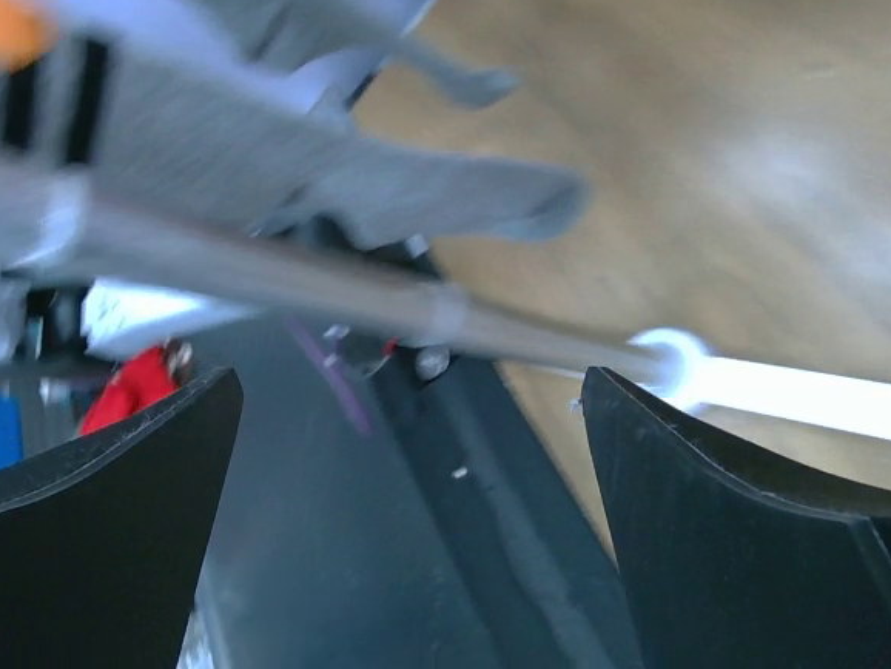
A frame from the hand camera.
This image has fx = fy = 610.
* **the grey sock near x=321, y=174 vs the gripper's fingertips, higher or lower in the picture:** higher
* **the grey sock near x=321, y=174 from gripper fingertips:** 15 cm
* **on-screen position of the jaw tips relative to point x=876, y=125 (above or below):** below
